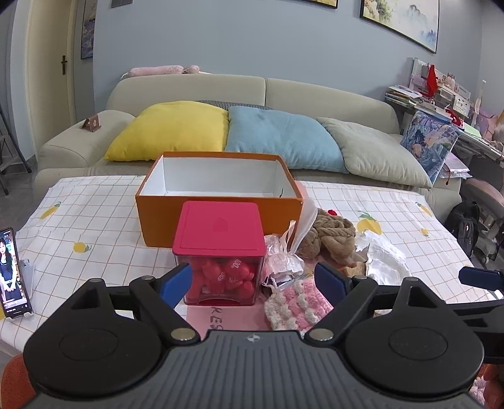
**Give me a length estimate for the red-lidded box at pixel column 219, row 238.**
The span of the red-lidded box at pixel column 219, row 238 along its longest direction is 16.3 cm.

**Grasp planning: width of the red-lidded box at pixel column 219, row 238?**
The true width of the red-lidded box at pixel column 219, row 238 is 11.3 cm.

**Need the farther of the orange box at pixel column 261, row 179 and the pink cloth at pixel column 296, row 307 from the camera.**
Between the pink cloth at pixel column 296, row 307 and the orange box at pixel column 261, row 179, the one that lies farther from the camera is the orange box.

